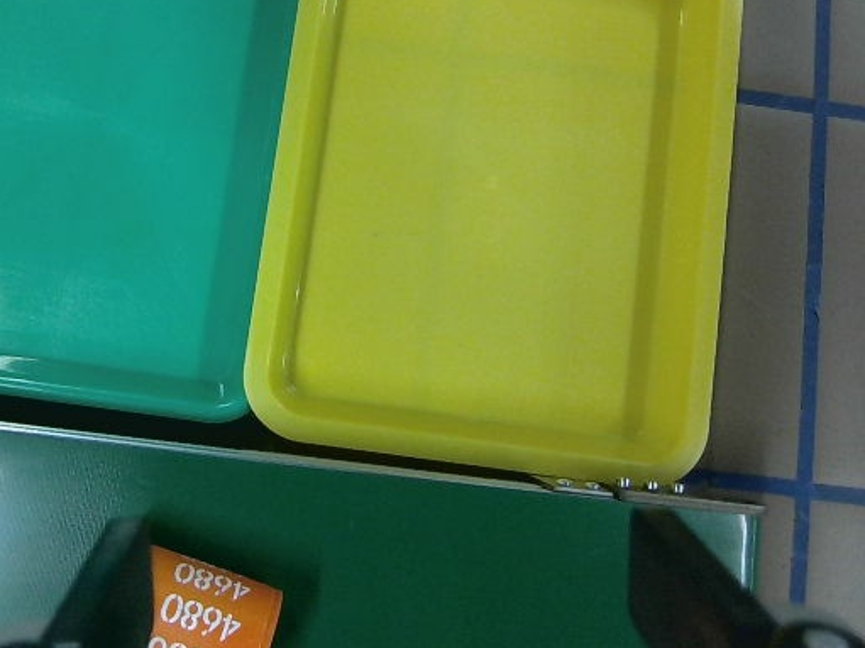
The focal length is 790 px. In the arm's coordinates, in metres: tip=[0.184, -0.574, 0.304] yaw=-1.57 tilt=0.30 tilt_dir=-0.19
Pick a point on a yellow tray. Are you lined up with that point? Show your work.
Yellow tray: at (490, 271)
Going straight down, the gripper lands at: (325, 443)
Gap right in the image ≈ 0.102 m
Gap up in the image ≈ 0.097 m
Image right, in the arm's axes = (cos(yaw), sin(yaw)) = (cos(-1.57), sin(-1.57)) = (0.001, -1.000)
Image up, in the arm's axes = (-sin(yaw), cos(yaw)) = (1.000, 0.001)
Move = gap right × image right + gap up × image up = 0.102 × (0.001, -1.000) + 0.097 × (1.000, 0.001) = (0.097, -0.102) m
Goal = tip + move = (0.184, -0.574) + (0.097, -0.102) = (0.281, -0.676) m
Distance to move = √(0.097² + (-0.102)²) = 0.141 m
Lined up (within 0.02 m)? 0.141 ≥ 0.02, so no
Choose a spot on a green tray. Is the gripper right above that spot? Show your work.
Green tray: at (55, 200)
Going straight down, the gripper lands at: (325, 443)
Gap right in the image ≈ -0.155 m
Gap up in the image ≈ 0.142 m
Image right, in the arm's axes = (cos(yaw), sin(yaw)) = (cos(-1.57), sin(-1.57)) = (0.001, -1.000)
Image up, in the arm's axes = (-sin(yaw), cos(yaw)) = (1.000, 0.001)
Move = gap right × image right + gap up × image up = -0.155 × (0.001, -1.000) + 0.142 × (1.000, 0.001) = (0.142, 0.155) m
Goal = tip + move = (0.184, -0.574) + (0.142, 0.155) = (0.326, -0.419) m
Distance to move = √(0.142² + 0.155²) = 0.210 m
Lined up (within 0.02 m)? 0.210 ≥ 0.02, so no
